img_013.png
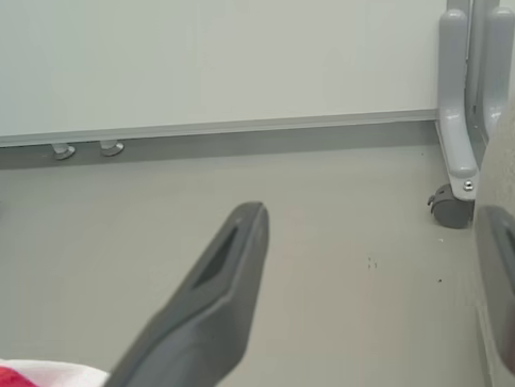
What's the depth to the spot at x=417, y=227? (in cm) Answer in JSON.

{"estimate_cm": 70.1}

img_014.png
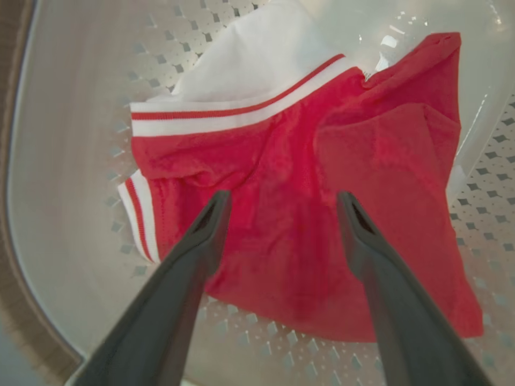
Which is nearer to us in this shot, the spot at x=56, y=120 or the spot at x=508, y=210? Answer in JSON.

{"estimate": "spot at x=56, y=120"}

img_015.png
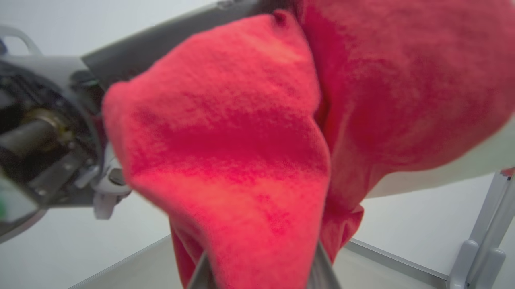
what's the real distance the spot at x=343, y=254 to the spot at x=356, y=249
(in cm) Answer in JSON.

{"estimate_cm": 6.8}

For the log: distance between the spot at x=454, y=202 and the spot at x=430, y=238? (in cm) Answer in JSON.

{"estimate_cm": 15.1}

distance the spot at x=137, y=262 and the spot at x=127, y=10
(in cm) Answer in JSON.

{"estimate_cm": 89.0}

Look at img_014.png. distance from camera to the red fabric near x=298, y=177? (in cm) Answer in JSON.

{"estimate_cm": 17.4}

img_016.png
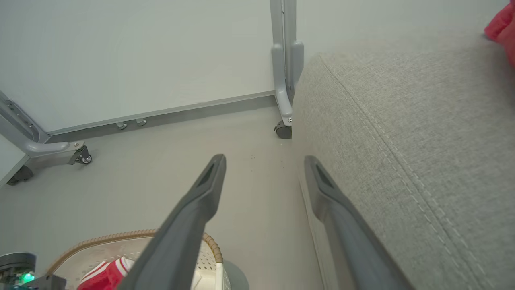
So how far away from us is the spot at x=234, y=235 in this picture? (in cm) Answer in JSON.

{"estimate_cm": 44.6}

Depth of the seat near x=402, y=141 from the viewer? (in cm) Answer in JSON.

{"estimate_cm": 14.9}

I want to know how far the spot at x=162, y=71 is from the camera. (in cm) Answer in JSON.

{"estimate_cm": 65.0}

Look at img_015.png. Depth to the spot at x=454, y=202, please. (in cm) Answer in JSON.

{"estimate_cm": 59.3}

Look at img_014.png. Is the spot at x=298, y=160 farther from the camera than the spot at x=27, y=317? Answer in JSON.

{"estimate": true}

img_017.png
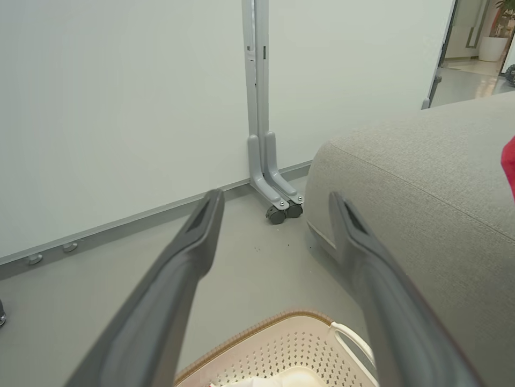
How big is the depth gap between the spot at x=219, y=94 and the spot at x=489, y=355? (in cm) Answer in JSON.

{"estimate_cm": 40.8}

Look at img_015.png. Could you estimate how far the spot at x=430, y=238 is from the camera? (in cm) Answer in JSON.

{"estimate_cm": 64.5}

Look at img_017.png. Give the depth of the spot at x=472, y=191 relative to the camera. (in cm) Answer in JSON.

{"estimate_cm": 36.4}

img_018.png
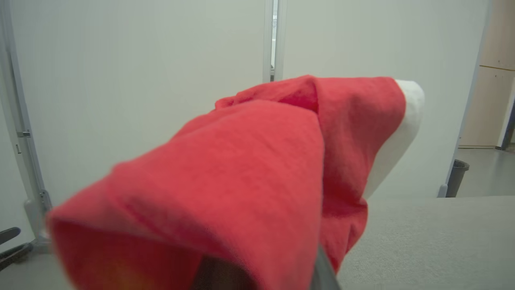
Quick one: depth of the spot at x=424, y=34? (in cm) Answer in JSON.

{"estimate_cm": 83.7}

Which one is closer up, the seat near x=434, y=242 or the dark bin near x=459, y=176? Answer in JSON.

{"estimate": "seat"}

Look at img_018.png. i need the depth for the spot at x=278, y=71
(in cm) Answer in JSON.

{"estimate_cm": 82.6}

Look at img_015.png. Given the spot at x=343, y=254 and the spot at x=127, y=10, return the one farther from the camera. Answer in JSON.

{"estimate": "spot at x=343, y=254"}

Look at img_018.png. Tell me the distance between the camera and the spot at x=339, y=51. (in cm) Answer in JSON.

{"estimate_cm": 82.6}

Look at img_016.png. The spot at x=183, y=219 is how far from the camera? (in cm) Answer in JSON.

{"estimate_cm": 7.2}

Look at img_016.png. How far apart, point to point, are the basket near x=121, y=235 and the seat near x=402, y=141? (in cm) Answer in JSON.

{"estimate_cm": 40.3}

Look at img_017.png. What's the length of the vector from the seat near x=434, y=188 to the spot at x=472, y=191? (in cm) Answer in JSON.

{"estimate_cm": 4.8}

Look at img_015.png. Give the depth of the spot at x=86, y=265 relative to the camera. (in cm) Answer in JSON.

{"estimate_cm": 59.9}

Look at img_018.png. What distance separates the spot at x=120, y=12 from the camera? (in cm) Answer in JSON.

{"estimate_cm": 70.4}

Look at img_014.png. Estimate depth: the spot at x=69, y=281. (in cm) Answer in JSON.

{"estimate_cm": 10.7}

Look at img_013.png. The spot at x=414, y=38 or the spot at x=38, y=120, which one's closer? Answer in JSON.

{"estimate": "spot at x=414, y=38"}

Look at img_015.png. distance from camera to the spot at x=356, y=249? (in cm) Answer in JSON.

{"estimate_cm": 83.3}

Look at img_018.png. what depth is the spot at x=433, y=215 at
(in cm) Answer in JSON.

{"estimate_cm": 46.9}

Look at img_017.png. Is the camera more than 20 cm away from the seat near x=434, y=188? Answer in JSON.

{"estimate": true}

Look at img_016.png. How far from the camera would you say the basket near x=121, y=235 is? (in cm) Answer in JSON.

{"estimate_cm": 31.7}

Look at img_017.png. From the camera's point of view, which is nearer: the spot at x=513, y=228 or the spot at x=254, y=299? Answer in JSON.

{"estimate": "spot at x=513, y=228"}

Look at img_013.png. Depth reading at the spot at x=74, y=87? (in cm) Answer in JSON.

{"estimate_cm": 85.0}

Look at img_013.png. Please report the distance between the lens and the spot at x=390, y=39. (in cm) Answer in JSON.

{"estimate_cm": 72.3}

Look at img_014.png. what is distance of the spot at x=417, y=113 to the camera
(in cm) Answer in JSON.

{"estimate_cm": 16.8}

